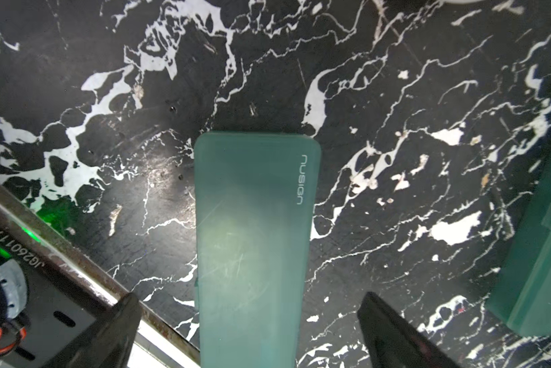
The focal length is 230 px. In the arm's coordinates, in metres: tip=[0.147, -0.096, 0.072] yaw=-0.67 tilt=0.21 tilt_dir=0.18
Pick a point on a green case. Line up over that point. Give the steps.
Green case: at (257, 171)
Where the gripper would land: (242, 250)
Error right in the picture ≈ 0.009 m
Error up in the picture ≈ 0.043 m
Picture right, in the arm's axes = (cos(yaw), sin(yaw)) = (cos(-0.67), sin(-0.67)) = (0.784, -0.621)
Picture up, in the arm's axes = (-sin(yaw), cos(yaw)) = (0.621, 0.784)
Move = error right · picture right + error up · picture up = 0.009 · (0.784, -0.621) + 0.043 · (0.621, 0.784) = (0.034, 0.028) m
New position = tip + move = (0.147, -0.096) + (0.034, 0.028) = (0.181, -0.068) m
Length of the move = √(0.034² + 0.028²) = 0.044 m
Lined up to begin with (within 0.02 m)? 0.044 ≥ 0.02, so no
